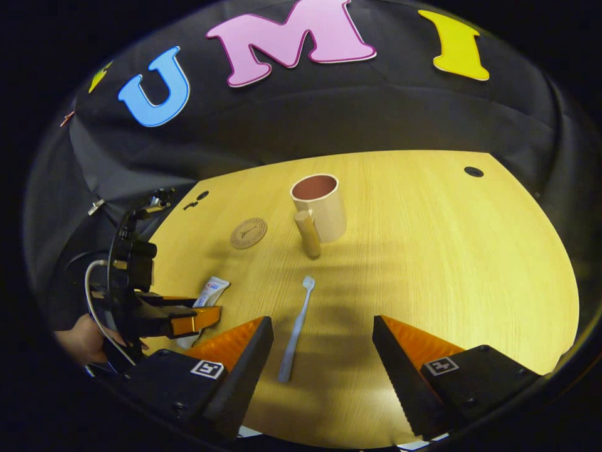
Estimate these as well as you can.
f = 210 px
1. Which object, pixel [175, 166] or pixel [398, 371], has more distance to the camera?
Pixel [175, 166].
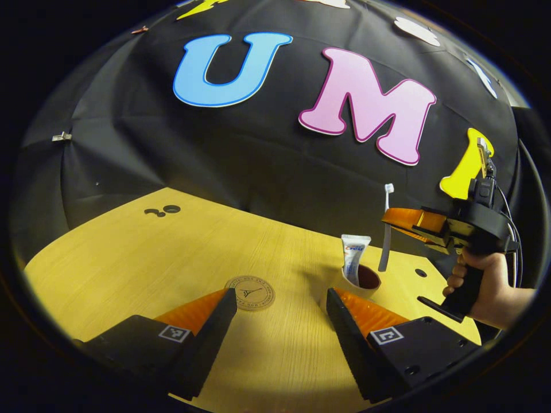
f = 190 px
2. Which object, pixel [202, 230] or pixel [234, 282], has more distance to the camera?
Pixel [202, 230].
